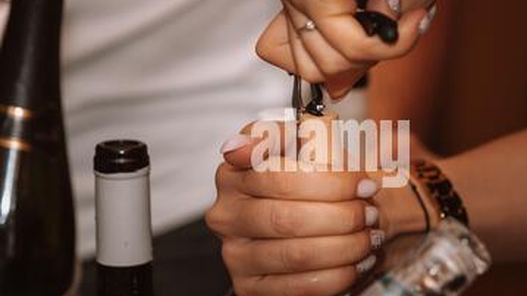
### Please report the distance between the lens and the black bead bracelet at (439,189). Answer in a sentence.
In camera coordinates, the black bead bracelet at (439,189) has a depth of 95.5 cm.

### Estimate the distance between the camera and the wine bottle at (124,279). Answer in a sentence.
The wine bottle at (124,279) is at a depth of 78.4 cm.

